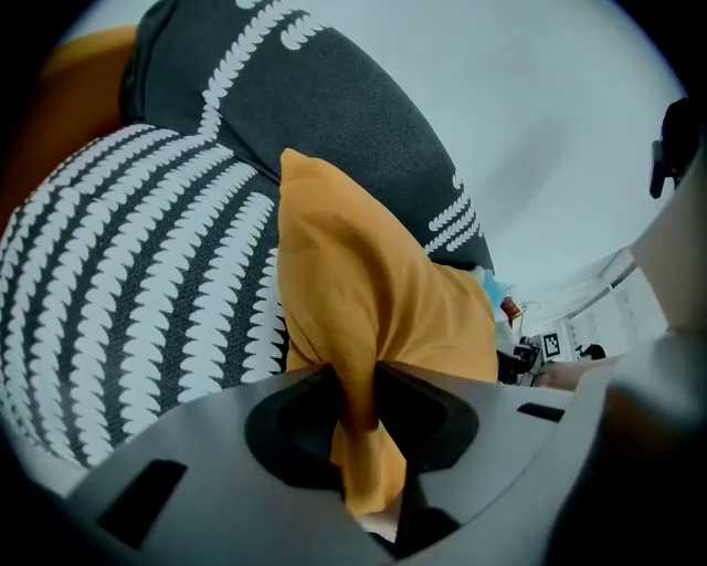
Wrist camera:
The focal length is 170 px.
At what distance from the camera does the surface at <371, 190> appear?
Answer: roughly 14.1 inches
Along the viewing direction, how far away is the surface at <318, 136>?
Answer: roughly 10.0 inches
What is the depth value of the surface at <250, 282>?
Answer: roughly 8.0 inches
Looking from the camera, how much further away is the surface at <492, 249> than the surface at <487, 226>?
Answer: roughly 4.7 inches
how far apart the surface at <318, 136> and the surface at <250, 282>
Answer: roughly 11.4 inches
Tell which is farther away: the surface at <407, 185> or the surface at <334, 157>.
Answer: the surface at <407, 185>
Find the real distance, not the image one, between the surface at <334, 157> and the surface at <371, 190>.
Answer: roughly 4.5 inches
